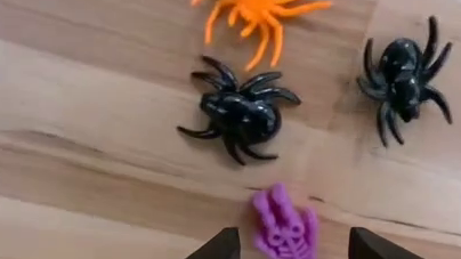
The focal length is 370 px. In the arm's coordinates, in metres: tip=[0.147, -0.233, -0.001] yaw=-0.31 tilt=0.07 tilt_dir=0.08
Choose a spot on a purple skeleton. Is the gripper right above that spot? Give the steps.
Purple skeleton: pixel (286, 239)
Spot straight below the gripper: (298, 235)
Error right in the picture ≈ -0.004 m
Error up in the picture ≈ 0.000 m
Picture right, in the arm's axes = (cos(yaw), sin(yaw)) = (cos(-0.31), sin(-0.31)) = (0.952, -0.305)
Picture up, in the arm's axes = (-sin(yaw), cos(yaw)) = (0.305, 0.952)
Move = error right × picture right + error up × picture up = -0.004 × (0.952, -0.305) + 0.000 × (0.305, 0.952) = (-0.004, 0.001) m
New position = tip + move = (0.147, -0.233) + (-0.004, 0.001) = (0.143, -0.232) m
Length of the move = √((-0.004)² + 0.001²) = 0.004 m
Lined up (within 0.02 m)? 0.004 < 0.02, so yes
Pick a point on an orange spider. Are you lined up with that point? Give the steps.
Orange spider: pixel (258, 5)
Spot straight below the gripper: (298, 235)
Error right in the picture ≈ -0.012 m
Error up in the picture ≈ 0.064 m
Picture right, in the arm's axes = (cos(yaw), sin(yaw)) = (cos(-0.31), sin(-0.31)) = (0.952, -0.305)
Picture up, in the arm's axes = (-sin(yaw), cos(yaw)) = (0.305, 0.952)
Move = error right × picture right + error up × picture up = -0.012 × (0.952, -0.305) + 0.064 × (0.305, 0.952) = (0.008, 0.065) m
New position = tip + move = (0.147, -0.233) + (0.008, 0.065) = (0.155, -0.168) m
Length of the move = √(0.008² + 0.065²) = 0.065 m
Lined up (within 0.02 m)? 0.065 ≥ 0.02, so no
